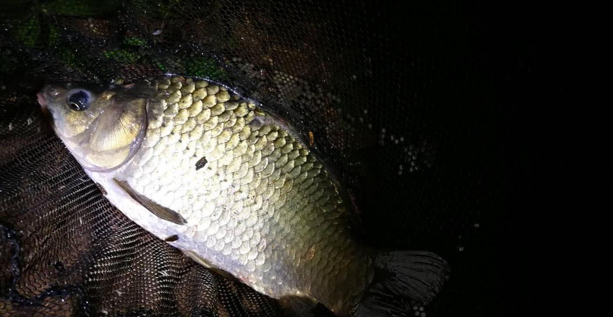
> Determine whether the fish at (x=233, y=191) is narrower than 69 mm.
No
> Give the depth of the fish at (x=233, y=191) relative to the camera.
Approx. 28.0 cm
